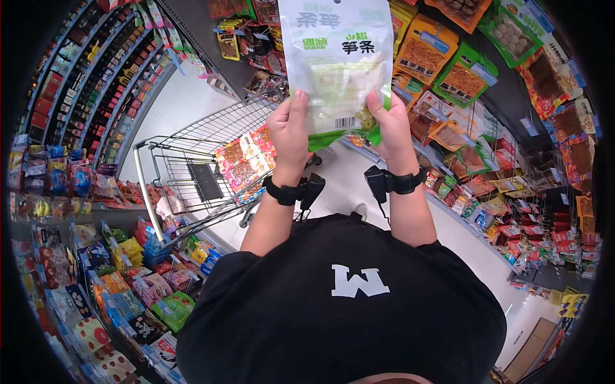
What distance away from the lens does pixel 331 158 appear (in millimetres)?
1558

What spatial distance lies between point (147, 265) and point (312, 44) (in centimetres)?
151.1

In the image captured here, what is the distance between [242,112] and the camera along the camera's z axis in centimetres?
89.2

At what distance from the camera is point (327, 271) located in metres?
0.276

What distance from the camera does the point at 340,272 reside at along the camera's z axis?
28.0cm

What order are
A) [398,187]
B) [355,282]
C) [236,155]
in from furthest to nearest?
1. [236,155]
2. [398,187]
3. [355,282]

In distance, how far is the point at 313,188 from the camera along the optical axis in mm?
354

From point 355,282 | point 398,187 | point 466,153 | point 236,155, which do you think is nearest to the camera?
point 355,282

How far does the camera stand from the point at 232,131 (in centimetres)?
102.8

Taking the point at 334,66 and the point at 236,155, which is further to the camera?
the point at 236,155

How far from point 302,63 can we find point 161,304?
0.989 metres

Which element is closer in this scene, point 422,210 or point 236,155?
point 422,210

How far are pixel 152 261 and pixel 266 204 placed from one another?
128.1 cm

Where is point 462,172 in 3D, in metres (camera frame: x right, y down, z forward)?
(1.114, -0.127, 1.085)

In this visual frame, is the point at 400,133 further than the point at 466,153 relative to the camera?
No

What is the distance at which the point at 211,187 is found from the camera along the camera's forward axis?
0.925 metres

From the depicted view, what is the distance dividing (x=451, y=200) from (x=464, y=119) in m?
0.760

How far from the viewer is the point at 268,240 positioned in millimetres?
348

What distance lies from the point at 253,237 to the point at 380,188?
0.251 m

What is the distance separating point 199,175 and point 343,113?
86.3 centimetres

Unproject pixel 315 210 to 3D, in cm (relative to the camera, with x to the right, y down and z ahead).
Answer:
(5.8, 14.8, 142.7)

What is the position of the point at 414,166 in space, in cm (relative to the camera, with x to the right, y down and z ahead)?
(17.9, -4.1, 29.3)

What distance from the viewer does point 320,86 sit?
23.8cm
